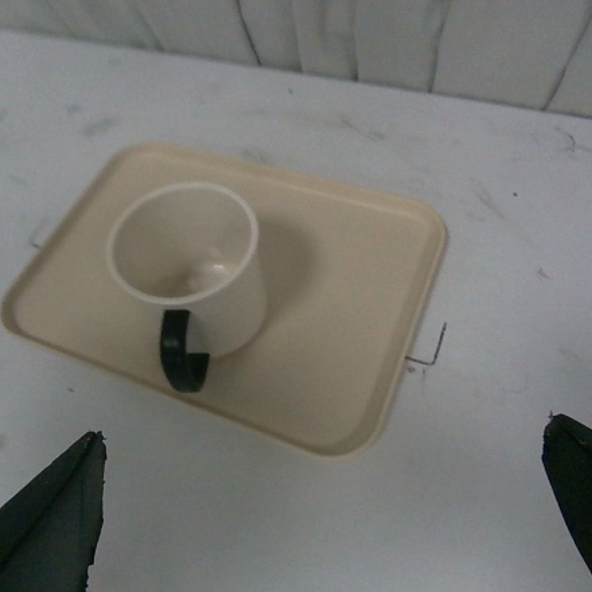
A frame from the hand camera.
**Question:** How far does the camera sit from the mug at (180, 253)? Reply in plain English.
**Answer:** The depth is 0.411 m.

**Question:** Lateral offset direction of the mug at (180, 253) relative to the TCP: left or right? Reply in plain English.
**Answer:** Left, no doubt.

